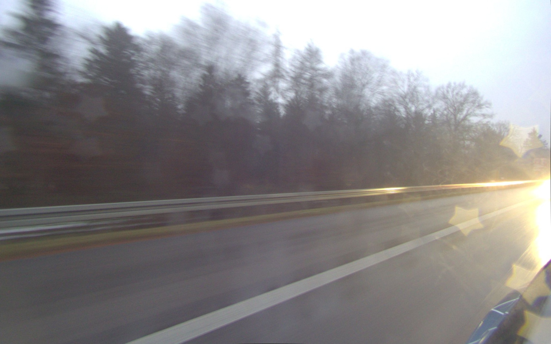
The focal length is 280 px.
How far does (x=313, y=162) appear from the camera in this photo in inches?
795

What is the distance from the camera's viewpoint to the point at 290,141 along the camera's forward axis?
38697mm

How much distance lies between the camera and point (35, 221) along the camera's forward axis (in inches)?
205

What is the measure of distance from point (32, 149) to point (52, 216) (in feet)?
13.7

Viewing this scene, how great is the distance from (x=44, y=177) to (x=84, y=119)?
6.89 feet

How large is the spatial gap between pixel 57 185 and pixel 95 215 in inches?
197

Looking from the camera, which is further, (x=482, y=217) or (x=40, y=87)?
(x=482, y=217)

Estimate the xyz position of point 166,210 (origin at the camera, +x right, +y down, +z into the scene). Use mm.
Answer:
(-2519, 968, 6810)

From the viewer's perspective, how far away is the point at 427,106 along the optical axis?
5559 cm

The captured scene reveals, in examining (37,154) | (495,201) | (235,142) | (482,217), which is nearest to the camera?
(37,154)

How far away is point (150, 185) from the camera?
10466mm

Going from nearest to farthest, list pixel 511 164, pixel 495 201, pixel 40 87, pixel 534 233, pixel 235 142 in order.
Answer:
pixel 534 233 → pixel 40 87 → pixel 235 142 → pixel 495 201 → pixel 511 164

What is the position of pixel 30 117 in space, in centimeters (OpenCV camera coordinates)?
(-690, -140, 814)

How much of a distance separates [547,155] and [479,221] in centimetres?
7503

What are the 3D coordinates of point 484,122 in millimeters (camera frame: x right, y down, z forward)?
(45474, -9529, 60962)

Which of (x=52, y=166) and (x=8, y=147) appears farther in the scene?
(x=52, y=166)

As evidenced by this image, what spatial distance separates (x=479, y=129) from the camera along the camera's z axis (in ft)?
193

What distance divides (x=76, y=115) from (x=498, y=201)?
1982 centimetres

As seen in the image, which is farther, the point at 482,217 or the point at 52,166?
the point at 482,217

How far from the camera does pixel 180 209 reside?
23.0 ft

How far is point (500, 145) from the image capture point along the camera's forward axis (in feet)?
256

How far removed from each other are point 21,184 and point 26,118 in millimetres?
1804

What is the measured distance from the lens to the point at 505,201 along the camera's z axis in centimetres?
1574
